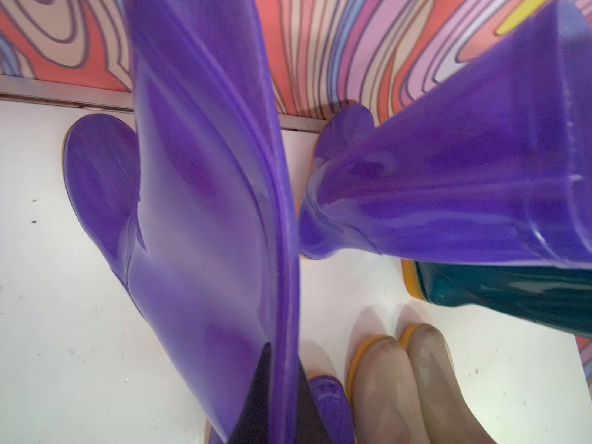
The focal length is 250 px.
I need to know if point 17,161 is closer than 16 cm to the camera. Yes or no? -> no
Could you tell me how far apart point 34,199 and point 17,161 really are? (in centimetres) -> My estimate is 4.1 cm.
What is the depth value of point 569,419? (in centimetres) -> It's about 52.9 cm away.
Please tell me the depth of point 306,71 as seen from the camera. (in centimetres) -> Close to 32.5 cm.
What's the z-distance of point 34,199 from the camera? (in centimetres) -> Approximately 23.6 cm.
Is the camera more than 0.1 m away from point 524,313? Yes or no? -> yes
